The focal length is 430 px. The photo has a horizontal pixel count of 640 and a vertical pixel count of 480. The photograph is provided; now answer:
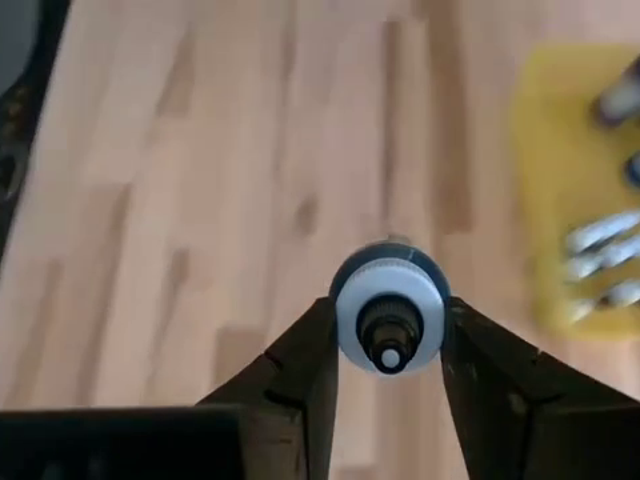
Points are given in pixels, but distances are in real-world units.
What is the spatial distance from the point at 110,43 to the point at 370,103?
269mm

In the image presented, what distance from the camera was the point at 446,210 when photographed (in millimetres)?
391

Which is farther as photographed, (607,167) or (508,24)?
(508,24)

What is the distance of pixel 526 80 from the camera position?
0.385 meters

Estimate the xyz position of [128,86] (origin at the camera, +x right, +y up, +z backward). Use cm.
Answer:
(-18.6, 15.0, -43.0)

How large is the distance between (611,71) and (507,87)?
0.302ft

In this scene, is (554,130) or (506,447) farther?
(554,130)

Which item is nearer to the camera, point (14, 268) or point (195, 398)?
point (195, 398)

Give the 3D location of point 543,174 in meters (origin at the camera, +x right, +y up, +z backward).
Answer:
(0.216, 0.064, -0.404)

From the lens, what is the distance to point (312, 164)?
40.5 cm

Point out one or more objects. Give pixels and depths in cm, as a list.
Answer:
- small white-capped food coloring bottle (387, 318): 9.9 cm

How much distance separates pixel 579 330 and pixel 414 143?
0.218 metres

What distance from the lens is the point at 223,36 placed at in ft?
1.463

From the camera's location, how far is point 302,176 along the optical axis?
402mm

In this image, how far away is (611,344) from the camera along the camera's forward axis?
1.167 feet

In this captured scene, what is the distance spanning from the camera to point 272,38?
44.5 cm

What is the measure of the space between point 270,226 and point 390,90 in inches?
7.21

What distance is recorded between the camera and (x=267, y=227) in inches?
15.29
